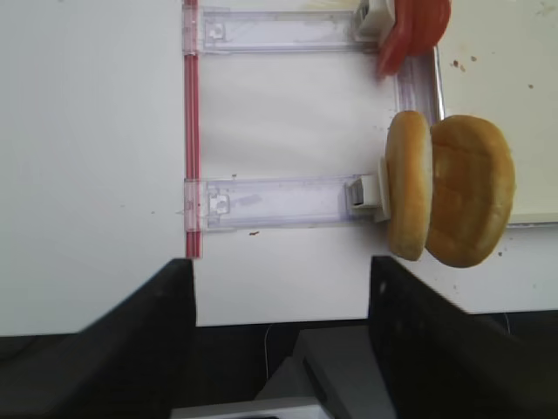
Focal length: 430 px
Prompt: between the bun halves at column 449, row 187 and pixel column 232, row 133 which is further from camera
Response: The farther one is pixel column 232, row 133.

Prompt: Estimate the real-world distance between pixel column 35, row 285 and the bun halves at column 449, row 187. A rough figure will do.
Response: 29 centimeters

Prompt: Need to know if pixel column 385, row 277 is further from the camera than pixel column 37, row 284. (Y/N)
Response: N

Prompt: I'd like to know the distance between pixel column 540, row 23 and pixel column 287, row 72. A rough figure will do.
Response: Roughly 21 centimeters in a straight line.

Prompt: Would pixel column 287, row 72 be more than 50 centimeters from the camera in this shot? (Y/N)
Response: N

